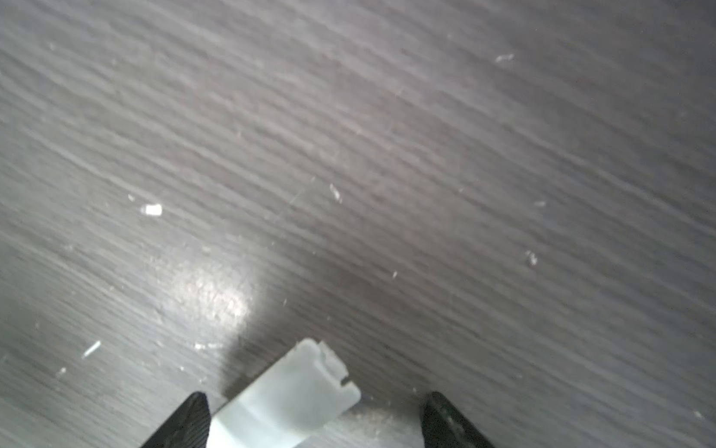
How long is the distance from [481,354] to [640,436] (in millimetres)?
54

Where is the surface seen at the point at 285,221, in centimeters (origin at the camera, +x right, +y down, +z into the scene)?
(-2.4, -0.1, 9.1)

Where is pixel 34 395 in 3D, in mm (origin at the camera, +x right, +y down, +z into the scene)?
(-129, 64, 94)

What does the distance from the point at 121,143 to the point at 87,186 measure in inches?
0.76

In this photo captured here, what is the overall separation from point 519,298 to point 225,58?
112 mm

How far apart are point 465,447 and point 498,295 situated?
0.04 meters

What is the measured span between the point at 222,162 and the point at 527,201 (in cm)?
9.3

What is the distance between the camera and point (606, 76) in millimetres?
90

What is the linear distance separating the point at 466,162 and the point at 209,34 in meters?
0.08

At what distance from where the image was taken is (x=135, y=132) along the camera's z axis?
0.09 metres

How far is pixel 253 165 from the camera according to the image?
0.09m

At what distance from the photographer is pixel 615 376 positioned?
0.10 metres

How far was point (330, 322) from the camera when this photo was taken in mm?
95

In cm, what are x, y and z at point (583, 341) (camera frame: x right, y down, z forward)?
(6.8, 3.4, 9.8)

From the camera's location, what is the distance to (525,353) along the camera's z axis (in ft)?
0.32

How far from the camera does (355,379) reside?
3.81 inches

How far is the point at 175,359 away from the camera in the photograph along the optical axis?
3.71 inches

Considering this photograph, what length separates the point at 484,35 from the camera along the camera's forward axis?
0.09m
